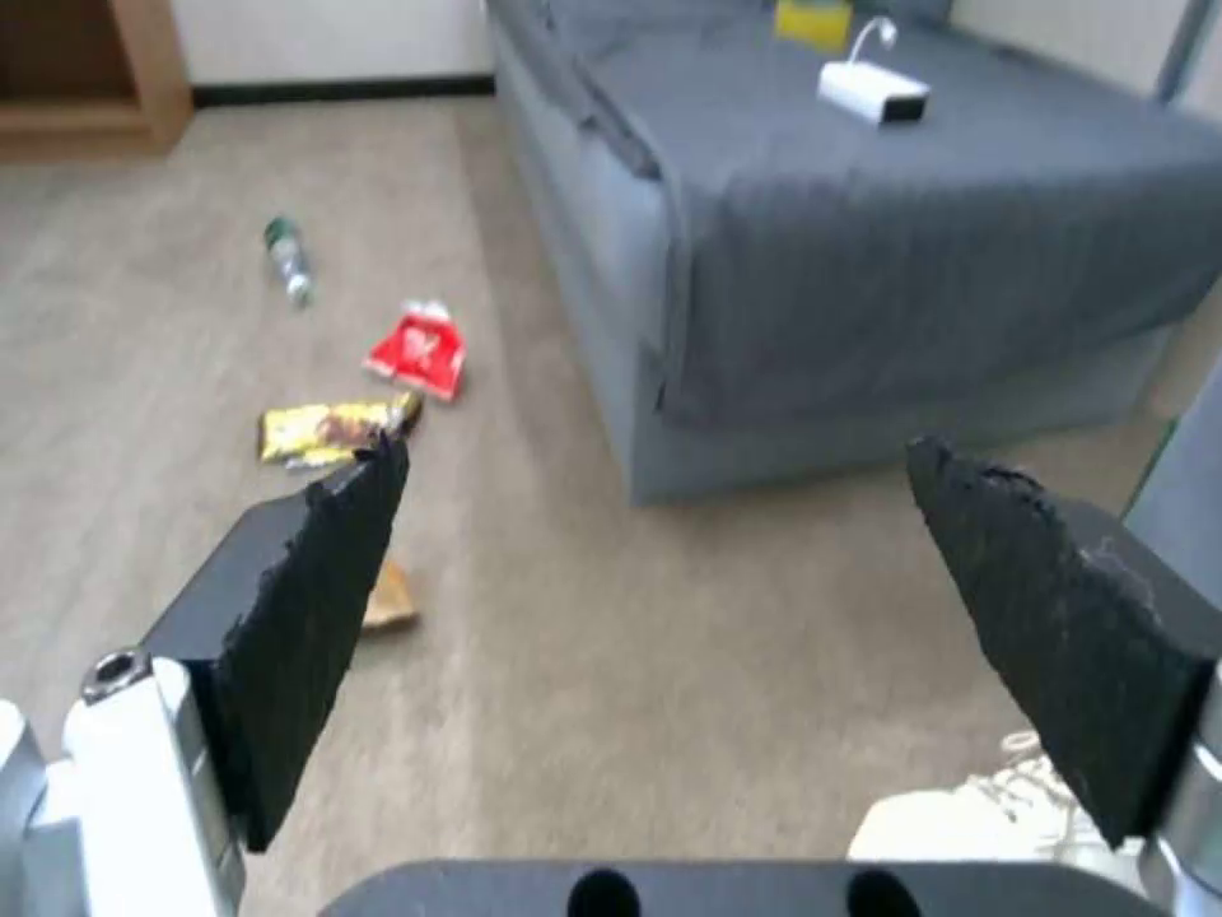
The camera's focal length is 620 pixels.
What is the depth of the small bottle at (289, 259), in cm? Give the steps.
Real size ≈ 14.4 cm
Endpoints: (275, 218), (304, 303)
Size in the image = √((304 − 275)² + (303 − 218)²) = 90 px
Distance from the camera = focal length × real size / size in the image = 620 × 14.4 / 90 = 99.2 cm
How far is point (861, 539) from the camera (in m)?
0.75
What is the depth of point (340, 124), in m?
1.65
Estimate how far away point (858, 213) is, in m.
0.59
